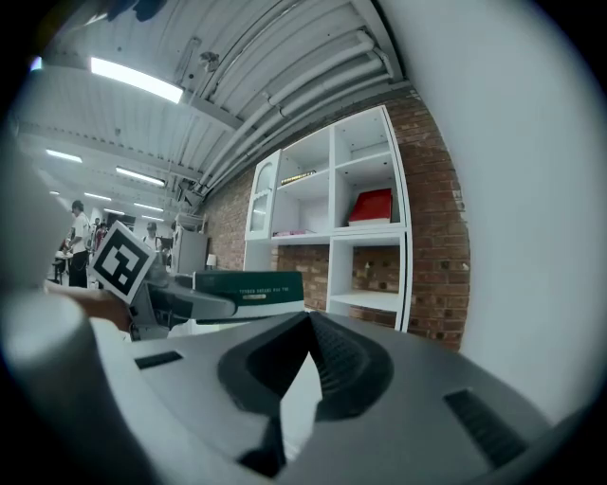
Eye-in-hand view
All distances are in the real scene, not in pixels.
Say how far the spot at (250, 275) is from the spot at (207, 157). Roughly is fine.
=> Straight line: 3.2 meters.
Find the depth of the spot at (212, 226). Roughly is fine.
=> The spot at (212, 226) sits about 2.6 meters away.
Guess how far the spot at (435, 183) is from the lens. Roughly is fine.
=> 0.6 meters from the camera.
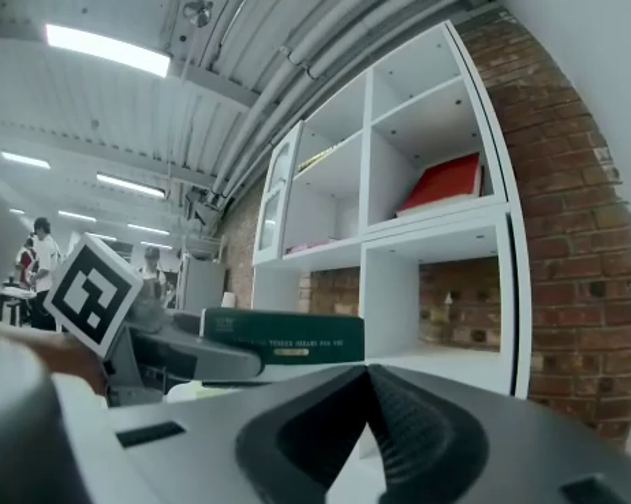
Say how far the spot at (473, 364) is from the spot at (215, 292). Roughly is fine.
=> Straight line: 3.0 meters.
Find the depth of the spot at (205, 288). Roughly is fine.
=> The spot at (205, 288) sits about 2.7 meters away.
Guess how far the spot at (473, 364) is from the lens. Roughly is fine.
=> 0.3 meters from the camera.
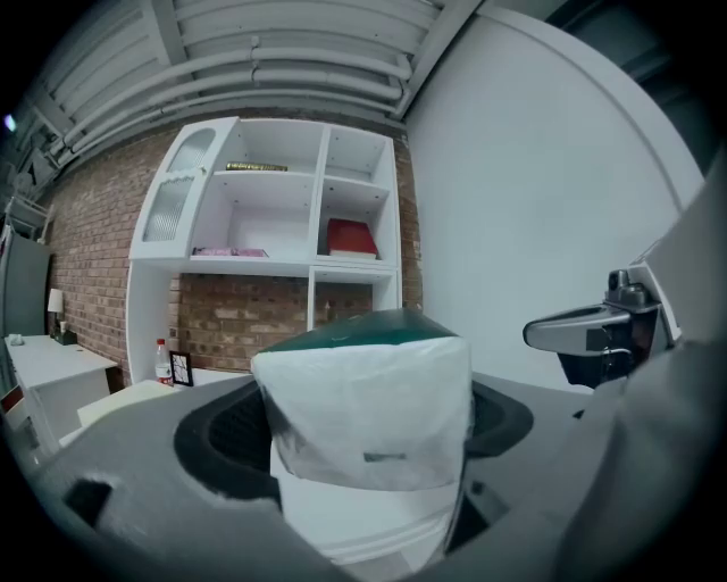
Say how far the spot at (249, 284) is from the spot at (460, 165). Roughly is fine.
=> Straight line: 1.2 meters.
Find the depth of the spot at (460, 165). Roughly is fine.
=> The spot at (460, 165) sits about 0.7 meters away.
Guess how far the spot at (249, 284) is from the lens. Roughly is fine.
=> 0.7 meters from the camera.
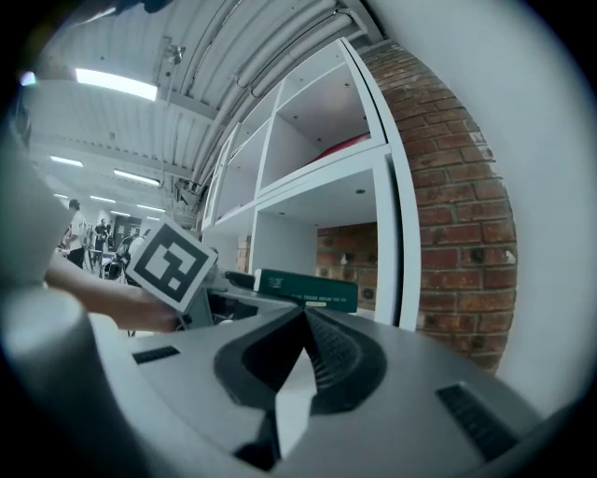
Say how far the spot at (204, 294) is from the spot at (412, 227). Roughly is fine.
=> Straight line: 0.2 meters.
Find the depth of the spot at (303, 313). Roughly is fine.
=> The spot at (303, 313) sits about 0.1 meters away.
Guess how far the spot at (427, 284) is from the lens. Roughly is fine.
=> 0.3 meters from the camera.
